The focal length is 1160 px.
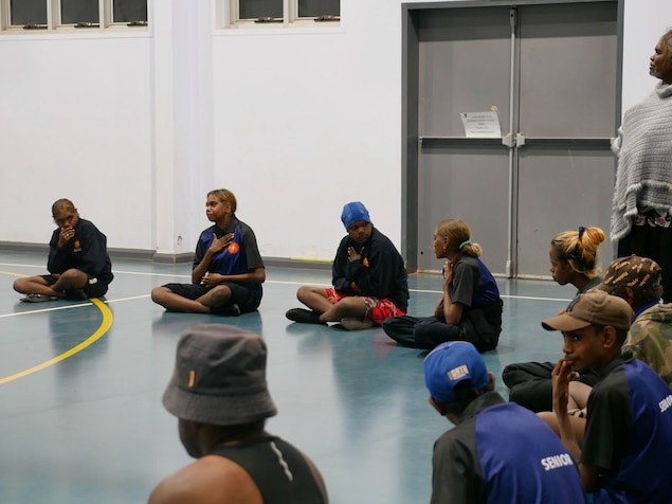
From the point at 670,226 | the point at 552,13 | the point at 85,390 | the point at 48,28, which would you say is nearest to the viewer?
the point at 670,226

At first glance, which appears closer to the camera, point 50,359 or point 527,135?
point 50,359

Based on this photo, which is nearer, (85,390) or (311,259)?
(85,390)

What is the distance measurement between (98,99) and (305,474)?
13759 millimetres

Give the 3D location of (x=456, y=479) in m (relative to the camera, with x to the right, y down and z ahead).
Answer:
(0.35, 0.65, 3.31)

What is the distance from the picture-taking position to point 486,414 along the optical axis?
11.2 ft

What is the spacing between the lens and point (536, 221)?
1375 centimetres

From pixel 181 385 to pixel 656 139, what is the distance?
392 cm

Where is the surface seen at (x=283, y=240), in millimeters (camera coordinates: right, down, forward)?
(-682, -143, 14960)

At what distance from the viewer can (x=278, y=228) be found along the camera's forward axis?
1496 cm

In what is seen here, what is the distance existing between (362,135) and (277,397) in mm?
7209

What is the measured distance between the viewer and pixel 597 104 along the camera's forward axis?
43.5 ft

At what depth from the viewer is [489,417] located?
341 cm

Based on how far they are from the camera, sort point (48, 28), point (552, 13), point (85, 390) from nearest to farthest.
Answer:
point (85, 390) < point (552, 13) < point (48, 28)

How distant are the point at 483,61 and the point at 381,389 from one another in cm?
693

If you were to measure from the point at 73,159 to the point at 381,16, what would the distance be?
4.89m

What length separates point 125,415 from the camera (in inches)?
279

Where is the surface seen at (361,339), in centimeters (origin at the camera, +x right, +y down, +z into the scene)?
(21, 74, 976)

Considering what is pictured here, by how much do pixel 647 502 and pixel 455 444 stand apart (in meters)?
1.62

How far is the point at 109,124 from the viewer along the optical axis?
51.6ft

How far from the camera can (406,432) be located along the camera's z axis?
6654 mm

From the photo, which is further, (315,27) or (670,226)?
(315,27)

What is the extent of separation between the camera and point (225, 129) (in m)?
15.2
